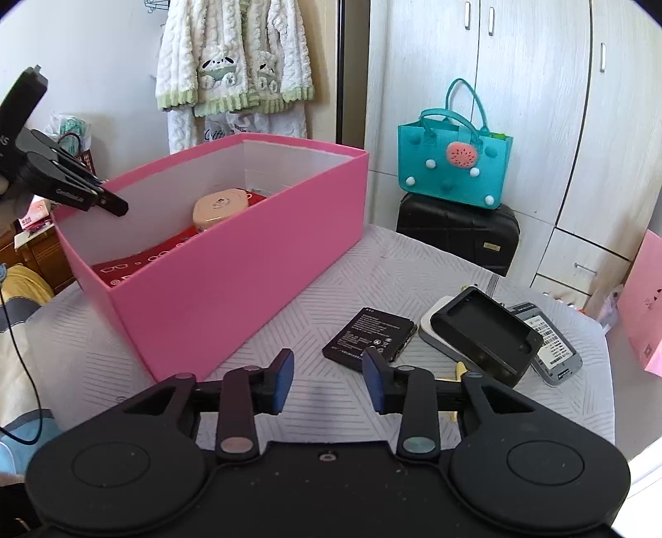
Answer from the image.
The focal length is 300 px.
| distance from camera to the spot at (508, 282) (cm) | 31.7 |
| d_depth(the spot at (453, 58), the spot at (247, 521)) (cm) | 63.9 |
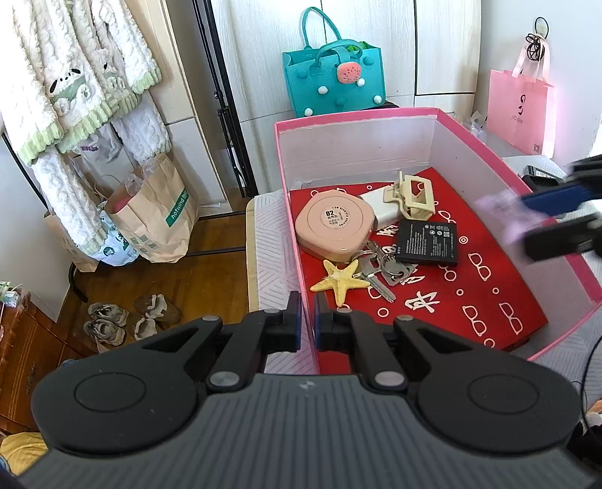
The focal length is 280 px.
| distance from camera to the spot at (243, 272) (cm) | 110.8 |
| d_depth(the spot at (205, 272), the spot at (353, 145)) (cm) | 81.7 |
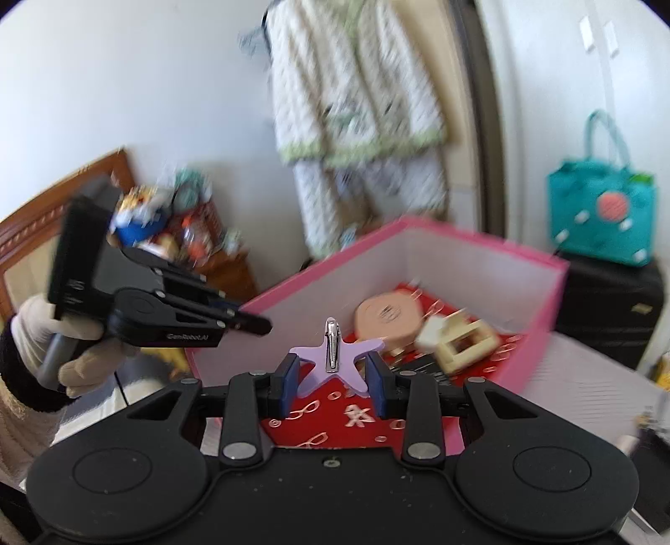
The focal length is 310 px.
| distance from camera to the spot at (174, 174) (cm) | 114.0 |
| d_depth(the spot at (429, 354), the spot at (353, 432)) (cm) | 4.4 |
